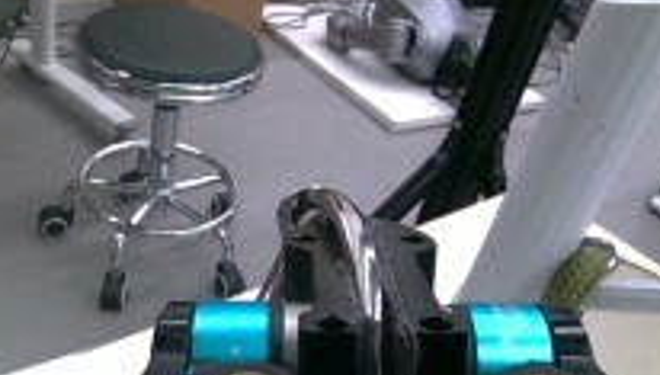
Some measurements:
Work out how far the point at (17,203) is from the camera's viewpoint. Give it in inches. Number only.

56.2

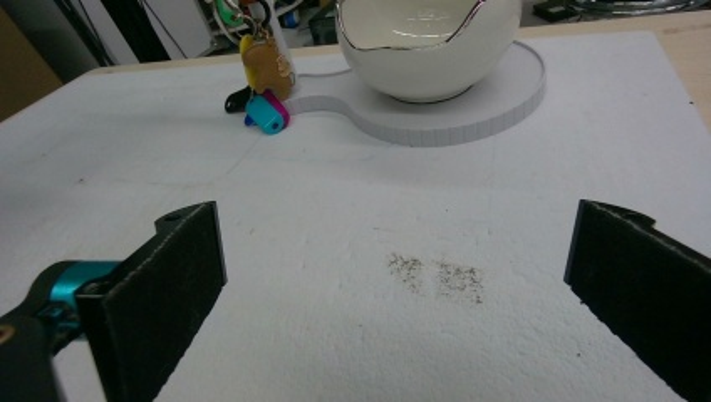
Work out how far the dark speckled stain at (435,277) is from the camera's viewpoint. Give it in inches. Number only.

7.5

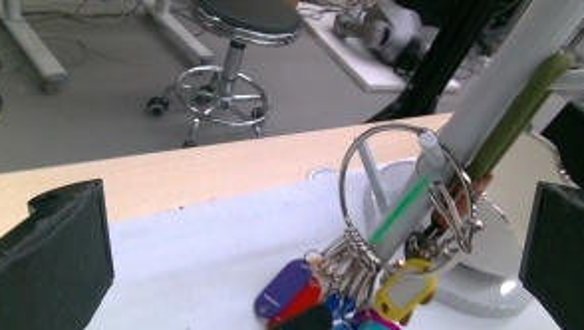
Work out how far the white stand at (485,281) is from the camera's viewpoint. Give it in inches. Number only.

14.1

